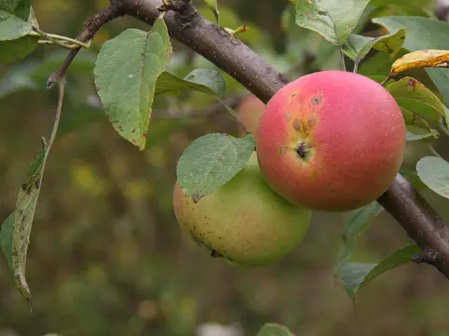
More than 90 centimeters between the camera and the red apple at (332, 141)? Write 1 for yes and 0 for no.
0
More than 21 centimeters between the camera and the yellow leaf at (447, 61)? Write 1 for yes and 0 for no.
1
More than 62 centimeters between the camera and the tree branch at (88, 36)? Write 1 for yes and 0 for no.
0
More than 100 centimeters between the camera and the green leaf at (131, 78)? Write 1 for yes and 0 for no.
0
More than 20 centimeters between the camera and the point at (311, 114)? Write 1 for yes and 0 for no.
1
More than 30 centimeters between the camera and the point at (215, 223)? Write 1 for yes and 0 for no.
1
